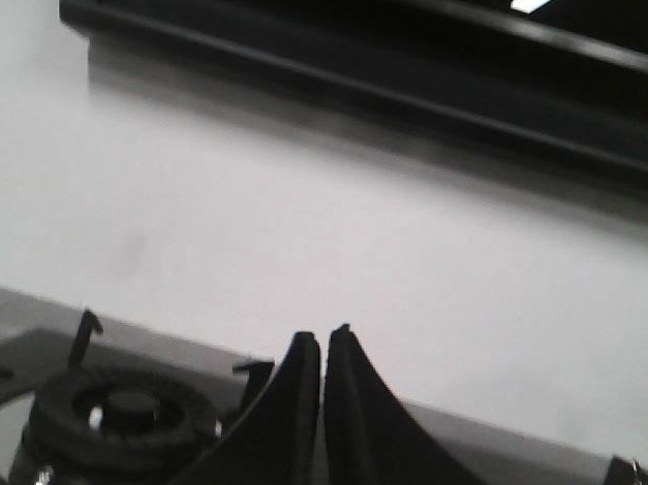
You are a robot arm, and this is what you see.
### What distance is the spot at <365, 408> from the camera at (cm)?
Close to 8.1 centimeters.

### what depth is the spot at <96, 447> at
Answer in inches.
That's 11.6 inches.

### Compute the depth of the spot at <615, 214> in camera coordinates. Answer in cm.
Depth: 58.3 centimeters.

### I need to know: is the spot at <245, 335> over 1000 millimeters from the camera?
No.

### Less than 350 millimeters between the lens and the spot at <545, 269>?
No.

